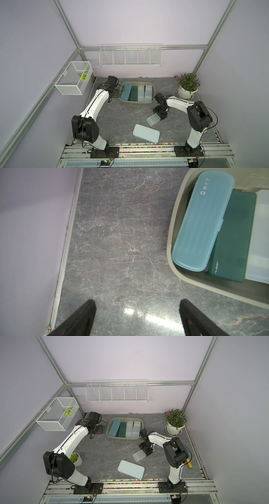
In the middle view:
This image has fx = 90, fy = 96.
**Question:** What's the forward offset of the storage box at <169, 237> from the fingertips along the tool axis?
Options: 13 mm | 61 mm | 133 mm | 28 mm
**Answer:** 133 mm

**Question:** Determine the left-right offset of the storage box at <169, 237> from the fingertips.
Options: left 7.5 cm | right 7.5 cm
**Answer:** right 7.5 cm

